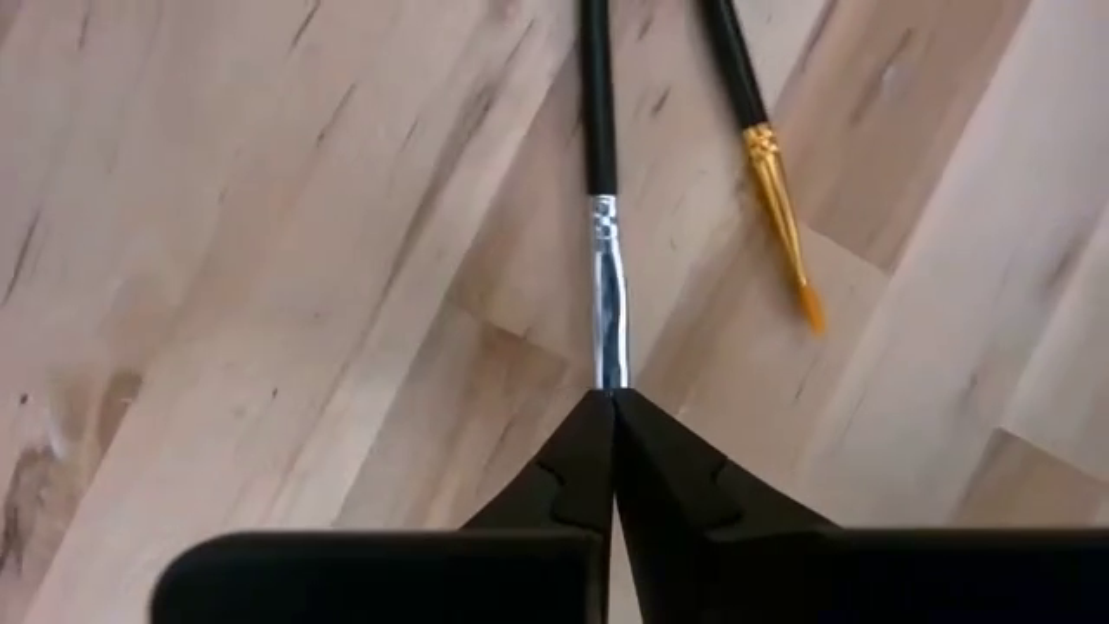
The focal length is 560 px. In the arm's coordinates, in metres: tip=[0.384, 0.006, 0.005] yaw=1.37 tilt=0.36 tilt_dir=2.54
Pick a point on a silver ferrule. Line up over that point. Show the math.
Silver ferrule: at (610, 285)
Where the gripper would land: (608, 398)
Offset right in the picture ≈ 0.000 m
Offset up in the picture ≈ 0.025 m
Picture right, in the arm's axes = (cos(yaw), sin(yaw)) = (cos(1.37), sin(1.37)) = (0.199, 0.980)
Picture up, in the arm's axes = (-sin(yaw), cos(yaw)) = (-0.980, 0.199)
Move = offset right × picture right + offset up × picture up = 0.000 × (0.199, 0.980) + 0.025 × (-0.980, 0.199) = (-0.025, 0.005) m
Goal = tip + move = (0.384, 0.006) + (-0.025, 0.005) = (0.359, 0.011) m
Length of the move = √((-0.025)² + 0.005²) = 0.025 m
Lined up before moving (within 0.02 m)? 0.025 ≥ 0.02, so no
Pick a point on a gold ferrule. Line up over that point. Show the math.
Gold ferrule: at (759, 141)
Where the gripper would land: (608, 398)
Offset right in the picture ≈ 0.032 m
Offset up in the picture ≈ 0.054 m
Picture right, in the arm's axes = (cos(yaw), sin(yaw)) = (cos(1.37), sin(1.37)) = (0.199, 0.980)
Picture up, in the arm's axes = (-sin(yaw), cos(yaw)) = (-0.980, 0.199)
Move = offset right × picture right + offset up × picture up = 0.032 × (0.199, 0.980) + 0.054 × (-0.980, 0.199) = (-0.047, 0.042) m
Goal = tip + move = (0.384, 0.006) + (-0.047, 0.042) = (0.337, 0.048) m
Length of the move = √((-0.047)² + 0.042²) = 0.063 m
Lined up before moving (within 0.02 m)? 0.063 ≥ 0.02, so no
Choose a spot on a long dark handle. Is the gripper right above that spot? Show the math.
Long dark handle: at (598, 115)
Where the gripper would land: (608, 398)
Offset right in the picture ≈ -0.003 m
Offset up in the picture ≈ 0.059 m
Picture right, in the arm's axes = (cos(yaw), sin(yaw)) = (cos(1.37), sin(1.37)) = (0.199, 0.980)
Picture up, in the arm's axes = (-sin(yaw), cos(yaw)) = (-0.980, 0.199)
Move = offset right × picture right + offset up × picture up = -0.003 × (0.199, 0.980) + 0.059 × (-0.980, 0.199) = (-0.058, 0.009) m
Goal = tip + move = (0.384, 0.006) + (-0.058, 0.009) = (0.326, 0.015) m
Length of the move = √((-0.058)² + 0.009²) = 0.059 m
Lined up (within 0.02 m)? 0.059 ≥ 0.02, so no
